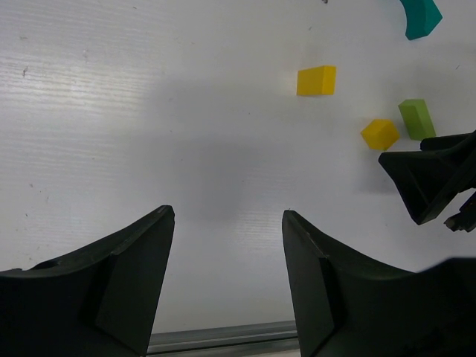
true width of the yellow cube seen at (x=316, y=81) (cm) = 2.4
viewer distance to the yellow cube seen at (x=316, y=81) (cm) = 26.8
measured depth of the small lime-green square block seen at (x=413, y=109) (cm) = 32.6
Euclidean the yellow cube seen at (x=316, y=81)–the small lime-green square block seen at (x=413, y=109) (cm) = 13.9
